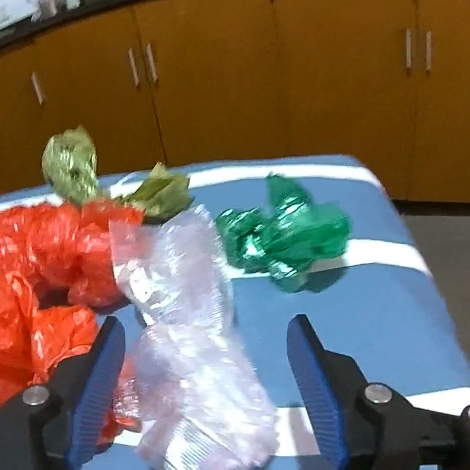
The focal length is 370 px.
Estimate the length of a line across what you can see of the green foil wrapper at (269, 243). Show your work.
Physical span ~ 7.6 cm
Opposite edges: (237, 269), (319, 203)
Span in the image = sqrt((319 - 237)**2 + (269 - 203)**2) = 105 px
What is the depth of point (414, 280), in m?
0.224
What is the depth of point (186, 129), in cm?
104.7
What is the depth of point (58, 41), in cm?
94.7
